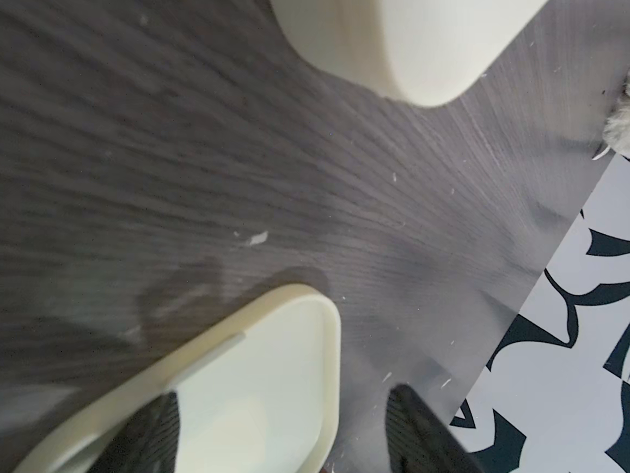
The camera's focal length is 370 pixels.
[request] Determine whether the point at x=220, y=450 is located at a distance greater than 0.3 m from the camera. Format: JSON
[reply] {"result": false}
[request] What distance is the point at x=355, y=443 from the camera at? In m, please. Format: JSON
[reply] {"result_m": 0.277}
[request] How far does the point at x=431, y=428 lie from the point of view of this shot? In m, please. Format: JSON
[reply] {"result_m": 0.084}
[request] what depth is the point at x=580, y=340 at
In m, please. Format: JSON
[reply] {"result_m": 0.691}
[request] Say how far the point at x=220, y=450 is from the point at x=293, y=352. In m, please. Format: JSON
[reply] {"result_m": 0.036}
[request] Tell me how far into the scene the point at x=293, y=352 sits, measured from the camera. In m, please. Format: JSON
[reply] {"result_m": 0.128}
